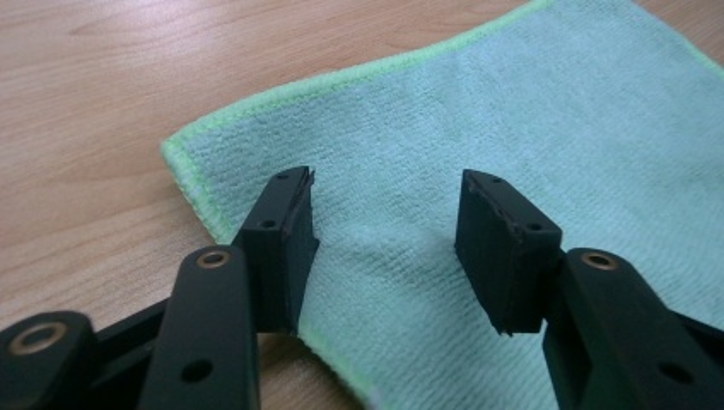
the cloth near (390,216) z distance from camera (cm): 10.3
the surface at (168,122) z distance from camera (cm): 11.8
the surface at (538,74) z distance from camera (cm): 16.0
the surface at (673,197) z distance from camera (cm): 13.2
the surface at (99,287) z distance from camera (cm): 9.3
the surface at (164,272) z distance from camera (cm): 9.7
